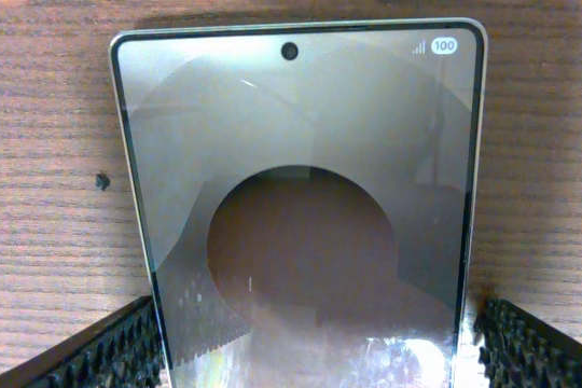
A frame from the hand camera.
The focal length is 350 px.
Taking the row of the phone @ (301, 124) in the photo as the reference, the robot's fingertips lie below it.
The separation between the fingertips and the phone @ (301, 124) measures 0.05 metres.
